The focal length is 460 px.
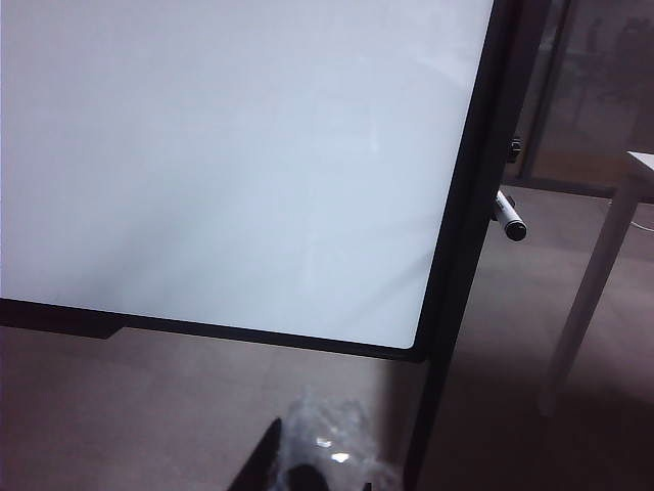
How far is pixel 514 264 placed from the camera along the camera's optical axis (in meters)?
2.235

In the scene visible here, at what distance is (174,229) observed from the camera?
17.65 inches

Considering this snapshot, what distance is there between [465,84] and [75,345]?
5.045 ft

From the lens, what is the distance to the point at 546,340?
1.749 meters

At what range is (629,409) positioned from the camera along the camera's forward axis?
1477mm

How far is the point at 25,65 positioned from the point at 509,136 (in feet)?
1.308

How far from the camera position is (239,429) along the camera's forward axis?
126.6 centimetres

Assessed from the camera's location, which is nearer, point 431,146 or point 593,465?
point 431,146

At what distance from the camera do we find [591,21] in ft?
9.010

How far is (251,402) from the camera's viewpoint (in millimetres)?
1355

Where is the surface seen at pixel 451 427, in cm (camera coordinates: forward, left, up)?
(135.0, -34.2, -52.9)

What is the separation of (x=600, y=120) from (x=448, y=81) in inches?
123.28

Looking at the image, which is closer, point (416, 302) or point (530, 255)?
point (416, 302)

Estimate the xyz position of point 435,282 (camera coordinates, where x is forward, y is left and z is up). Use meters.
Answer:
(0.456, -0.101, -0.038)

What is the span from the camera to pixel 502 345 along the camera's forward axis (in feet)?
5.569

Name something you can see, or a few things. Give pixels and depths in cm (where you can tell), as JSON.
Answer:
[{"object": "whiteboard", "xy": [236, 153], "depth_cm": 41.1}, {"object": "white table leg", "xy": [598, 297]}, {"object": "marker pen", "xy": [508, 217]}]

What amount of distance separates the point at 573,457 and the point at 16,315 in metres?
1.382
